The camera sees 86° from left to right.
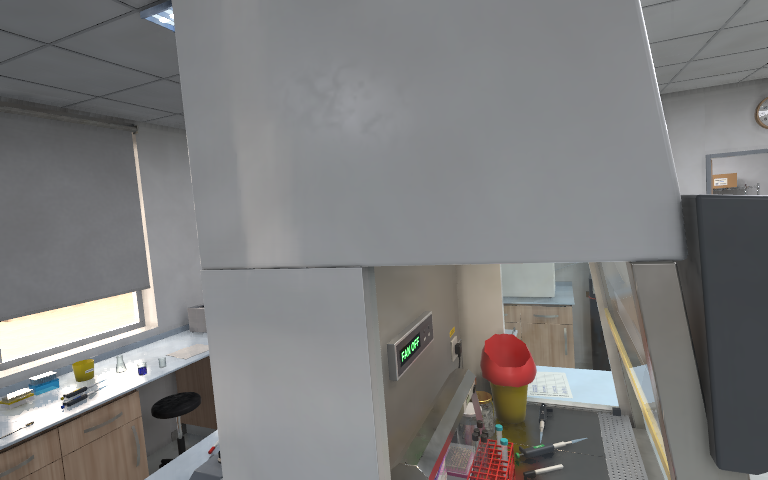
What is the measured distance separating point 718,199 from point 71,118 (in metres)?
3.581

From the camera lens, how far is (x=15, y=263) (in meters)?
2.529

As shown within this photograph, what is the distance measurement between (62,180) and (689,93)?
5130mm

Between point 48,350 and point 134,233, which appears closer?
point 48,350

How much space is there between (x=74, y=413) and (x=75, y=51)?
6.005 ft

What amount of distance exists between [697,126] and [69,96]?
4.982m

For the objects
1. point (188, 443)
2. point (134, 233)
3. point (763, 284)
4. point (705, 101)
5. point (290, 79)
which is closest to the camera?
point (763, 284)

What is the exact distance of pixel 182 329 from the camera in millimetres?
3630

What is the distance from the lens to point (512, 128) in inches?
17.82

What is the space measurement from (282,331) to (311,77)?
1.177 feet

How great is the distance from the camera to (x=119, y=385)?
8.176ft

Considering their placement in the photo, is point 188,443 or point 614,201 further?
point 188,443

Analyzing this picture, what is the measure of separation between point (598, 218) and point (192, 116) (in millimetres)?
582

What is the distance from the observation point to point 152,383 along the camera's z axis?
3.364 meters

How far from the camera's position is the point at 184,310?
3677mm

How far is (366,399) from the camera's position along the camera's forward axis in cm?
55.9

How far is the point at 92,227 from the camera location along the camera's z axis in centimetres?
295.3

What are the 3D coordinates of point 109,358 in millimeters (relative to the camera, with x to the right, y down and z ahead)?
(-2029, 876, 3038)

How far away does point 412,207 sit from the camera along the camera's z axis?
1.663 feet

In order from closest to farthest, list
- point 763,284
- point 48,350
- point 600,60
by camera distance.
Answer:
point 763,284, point 600,60, point 48,350

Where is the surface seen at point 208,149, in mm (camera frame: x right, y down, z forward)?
(-267, -138, 626)

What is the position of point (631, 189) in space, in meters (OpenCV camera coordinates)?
(0.249, -0.051, 0.414)
